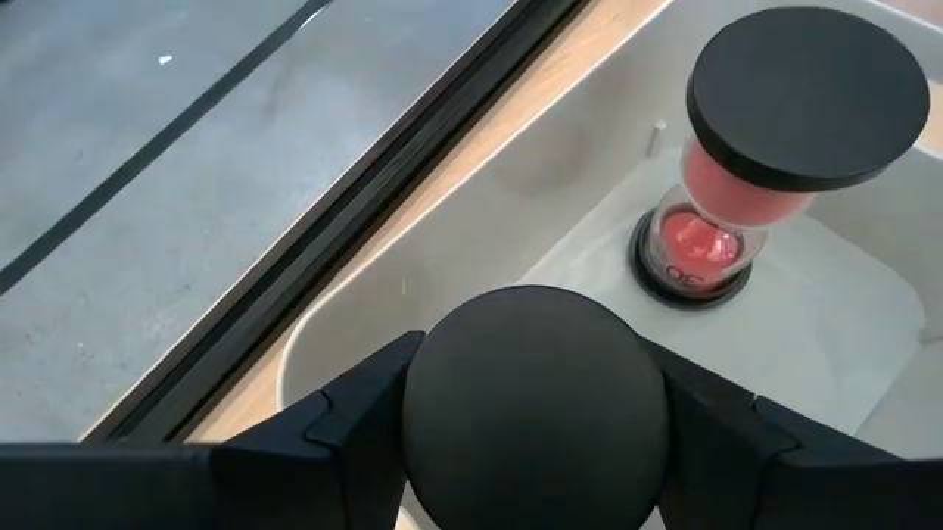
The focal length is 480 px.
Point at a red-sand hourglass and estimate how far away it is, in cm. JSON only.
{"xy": [806, 100], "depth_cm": 10.3}
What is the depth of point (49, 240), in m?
1.32
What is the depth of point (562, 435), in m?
0.08
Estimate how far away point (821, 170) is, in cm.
9.7
